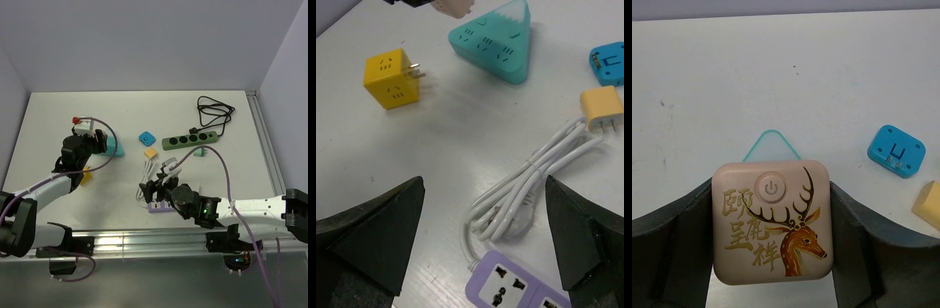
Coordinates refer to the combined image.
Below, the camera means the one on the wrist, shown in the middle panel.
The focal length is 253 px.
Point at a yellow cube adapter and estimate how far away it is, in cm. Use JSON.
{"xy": [392, 78], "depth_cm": 35.0}
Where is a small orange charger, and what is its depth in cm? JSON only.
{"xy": [601, 108], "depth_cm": 29.2}
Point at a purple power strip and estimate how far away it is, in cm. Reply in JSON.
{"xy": [510, 290], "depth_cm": 22.2}
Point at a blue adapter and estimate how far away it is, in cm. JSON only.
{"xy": [615, 63], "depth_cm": 33.3}
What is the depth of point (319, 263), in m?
0.06
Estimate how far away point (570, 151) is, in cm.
29.6
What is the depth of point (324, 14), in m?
0.55
